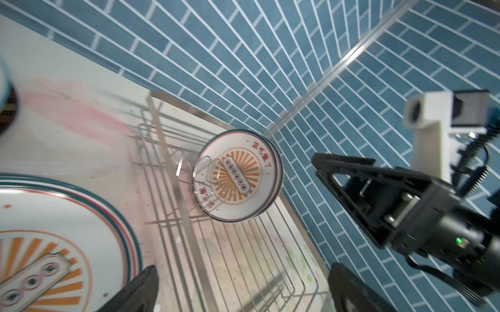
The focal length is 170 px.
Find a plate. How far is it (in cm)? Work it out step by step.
Location: (223, 203)
Edge pixels: (228, 221), (244, 130)
Apparent size = √((244 - 228)² + (221 - 130)²) = 92 px
Physical size ≈ 17.6 cm
Distance = focal length × physical size / apparent size = 170 × 17.6 / 92 = 32.5 cm
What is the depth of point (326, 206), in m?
0.733
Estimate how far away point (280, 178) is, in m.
0.341
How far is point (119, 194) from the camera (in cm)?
26.7
